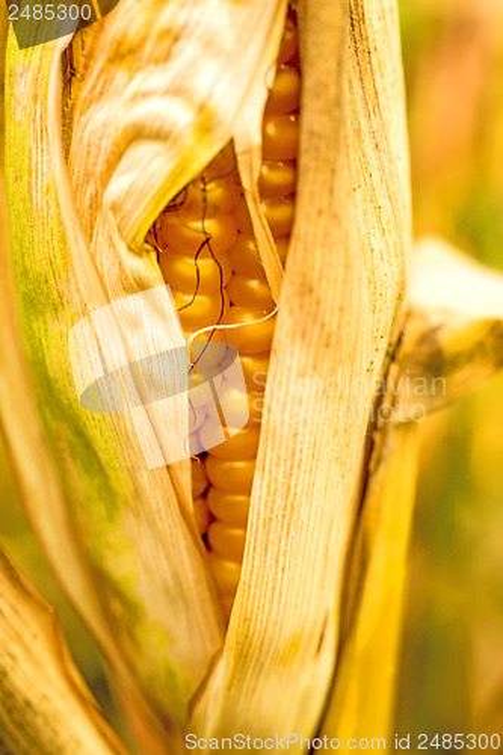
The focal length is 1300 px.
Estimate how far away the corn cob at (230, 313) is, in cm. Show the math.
Opposite edges: (294, 11), (211, 570)
Real size ≈ 11.3 cm
Size in pixels = sqrt((294 - 211)^2 + (570 - 11)^2) = 565 px
Distance = focal length * real size / size in pixels = 1300 * 11.3 / 565 = 26.0 cm
